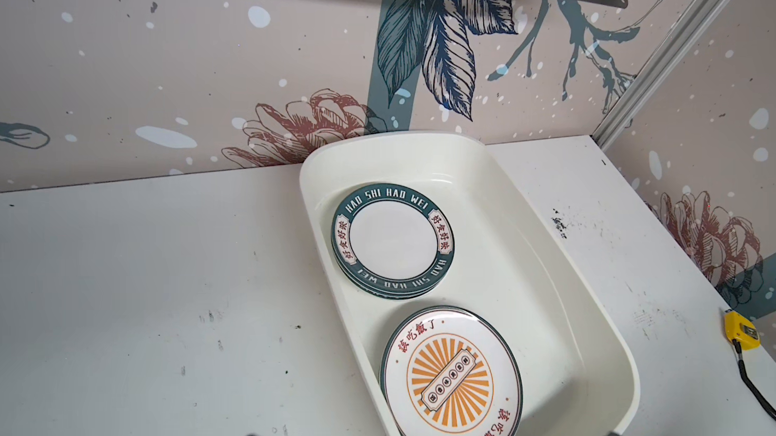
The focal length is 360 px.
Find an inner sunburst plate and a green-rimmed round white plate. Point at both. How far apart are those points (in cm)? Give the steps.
Inner sunburst plate: at (451, 387), depth ≈ 43.9 cm
Green-rimmed round white plate: at (391, 234), depth ≈ 52.9 cm
Gap in the image plane ≈ 19.9 cm
Depth gap = 52.9 − 43.9 = 9.0 cm
Total distance = √(gap in the image plane² + depth gap²) = √(19.9² + 9.0²) = 21.8 cm
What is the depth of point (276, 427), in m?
0.38
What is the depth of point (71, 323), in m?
0.37
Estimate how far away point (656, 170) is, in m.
0.85
